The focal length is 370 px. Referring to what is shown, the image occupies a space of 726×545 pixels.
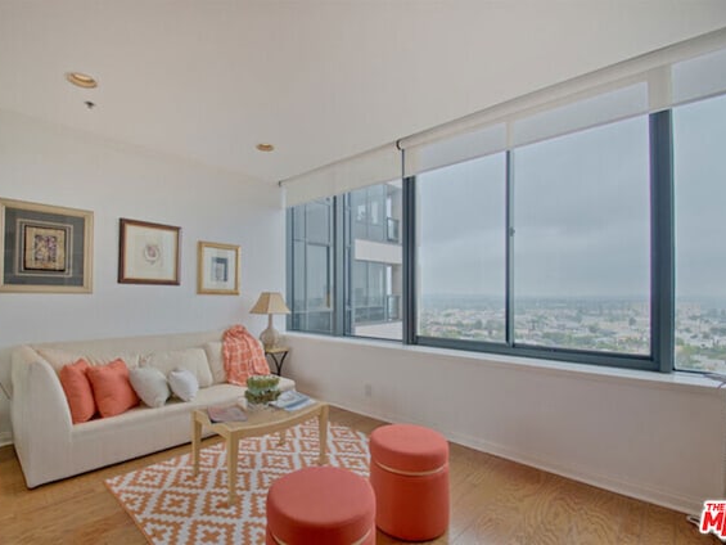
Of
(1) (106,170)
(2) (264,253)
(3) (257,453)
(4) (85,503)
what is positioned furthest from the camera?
(2) (264,253)

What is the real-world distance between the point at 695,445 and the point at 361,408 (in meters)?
2.55

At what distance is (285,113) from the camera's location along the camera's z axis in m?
2.98

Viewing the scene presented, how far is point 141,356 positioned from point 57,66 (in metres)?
2.31

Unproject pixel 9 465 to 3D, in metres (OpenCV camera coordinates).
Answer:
(-2.51, 1.37, 2.55)

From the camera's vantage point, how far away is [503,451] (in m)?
2.89

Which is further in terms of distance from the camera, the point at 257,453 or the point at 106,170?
the point at 106,170

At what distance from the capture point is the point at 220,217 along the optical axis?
14.2ft

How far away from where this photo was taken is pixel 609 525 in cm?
208

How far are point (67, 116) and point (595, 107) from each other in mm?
4072

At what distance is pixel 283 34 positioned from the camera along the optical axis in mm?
2060

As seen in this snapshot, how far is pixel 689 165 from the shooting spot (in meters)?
2.50

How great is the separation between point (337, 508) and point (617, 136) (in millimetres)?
3003

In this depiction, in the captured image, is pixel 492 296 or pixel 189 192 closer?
pixel 492 296

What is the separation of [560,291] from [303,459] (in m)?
2.35

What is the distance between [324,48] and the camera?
2.18 metres

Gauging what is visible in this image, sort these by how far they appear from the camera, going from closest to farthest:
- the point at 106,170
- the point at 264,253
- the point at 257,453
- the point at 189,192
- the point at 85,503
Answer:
the point at 85,503, the point at 257,453, the point at 106,170, the point at 189,192, the point at 264,253

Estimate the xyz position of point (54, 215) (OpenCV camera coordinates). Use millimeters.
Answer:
(-2657, -492, 3108)

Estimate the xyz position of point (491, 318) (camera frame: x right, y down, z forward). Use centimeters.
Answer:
(112, 40, 330)

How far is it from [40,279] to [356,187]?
3.02 metres

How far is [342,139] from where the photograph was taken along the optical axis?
3.52 m

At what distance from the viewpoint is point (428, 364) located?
10.9 feet

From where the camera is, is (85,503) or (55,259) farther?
(55,259)
